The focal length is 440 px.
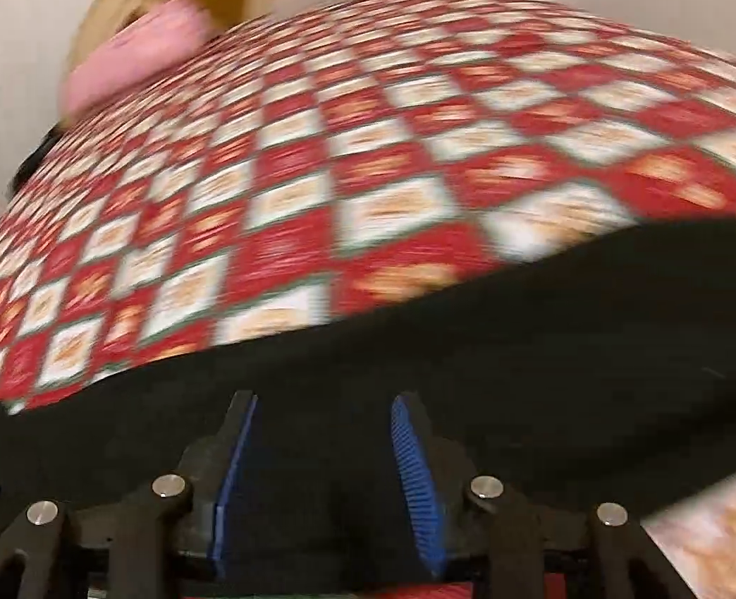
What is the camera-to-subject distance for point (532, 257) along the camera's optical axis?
0.734 feet

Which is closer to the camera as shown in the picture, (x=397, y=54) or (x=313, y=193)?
(x=313, y=193)

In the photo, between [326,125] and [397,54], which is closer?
[326,125]

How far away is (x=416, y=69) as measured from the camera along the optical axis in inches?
22.55

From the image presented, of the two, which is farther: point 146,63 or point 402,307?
point 146,63

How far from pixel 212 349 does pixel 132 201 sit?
16.31 inches

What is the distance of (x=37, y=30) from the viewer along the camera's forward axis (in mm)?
1279

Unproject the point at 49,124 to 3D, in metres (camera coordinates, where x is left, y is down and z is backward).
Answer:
(1.574, -0.880, -1.613)

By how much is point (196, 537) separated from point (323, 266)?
23.9 centimetres

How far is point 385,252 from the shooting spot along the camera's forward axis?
278 millimetres

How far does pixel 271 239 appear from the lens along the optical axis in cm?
35.4

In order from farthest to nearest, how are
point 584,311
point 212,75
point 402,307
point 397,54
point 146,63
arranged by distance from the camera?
1. point 146,63
2. point 212,75
3. point 397,54
4. point 402,307
5. point 584,311

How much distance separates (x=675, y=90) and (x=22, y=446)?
70.6 centimetres

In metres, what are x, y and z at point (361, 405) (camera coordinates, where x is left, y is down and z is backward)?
(0.003, 0.050, -0.201)

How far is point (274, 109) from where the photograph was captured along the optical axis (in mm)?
616

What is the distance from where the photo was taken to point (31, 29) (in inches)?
49.76

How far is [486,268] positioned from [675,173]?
157 millimetres

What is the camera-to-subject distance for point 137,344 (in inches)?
13.08

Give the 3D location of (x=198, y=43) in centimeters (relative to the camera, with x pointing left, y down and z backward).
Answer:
(58.3, -91.2, -126.3)

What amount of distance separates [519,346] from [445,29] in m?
0.73

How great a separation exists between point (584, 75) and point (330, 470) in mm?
500

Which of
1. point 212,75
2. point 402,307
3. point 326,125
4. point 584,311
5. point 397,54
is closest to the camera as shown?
point 584,311

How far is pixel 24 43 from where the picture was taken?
1.29 metres
